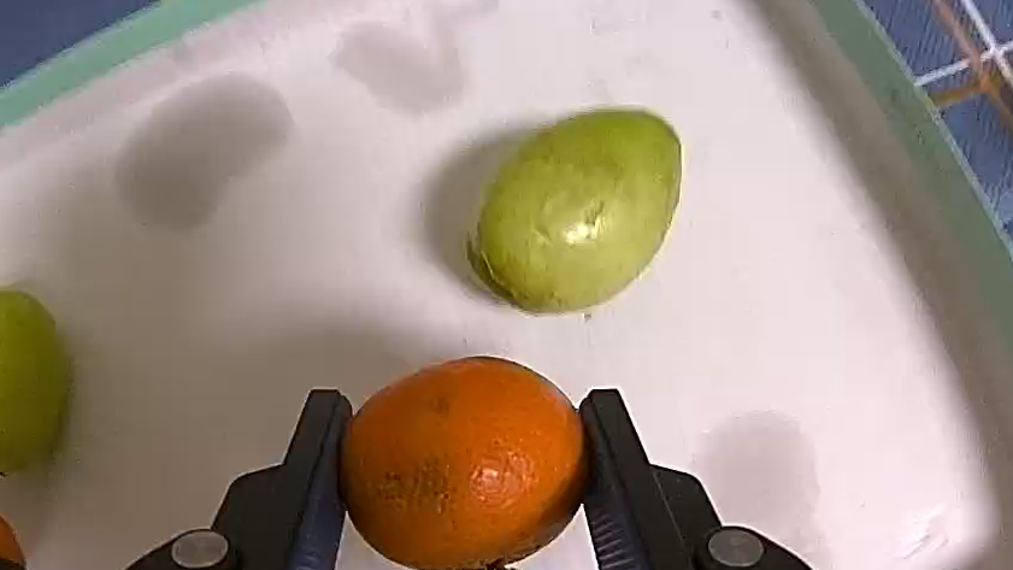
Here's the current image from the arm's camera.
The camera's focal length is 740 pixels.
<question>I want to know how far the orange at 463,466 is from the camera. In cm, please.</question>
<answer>9.3 centimeters or so.</answer>
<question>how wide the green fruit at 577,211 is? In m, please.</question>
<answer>0.037 meters</answer>
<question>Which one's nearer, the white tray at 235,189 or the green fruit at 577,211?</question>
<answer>The green fruit is nearer the lens.</answer>
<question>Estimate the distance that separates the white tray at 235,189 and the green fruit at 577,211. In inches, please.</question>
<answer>~4.1 inches</answer>
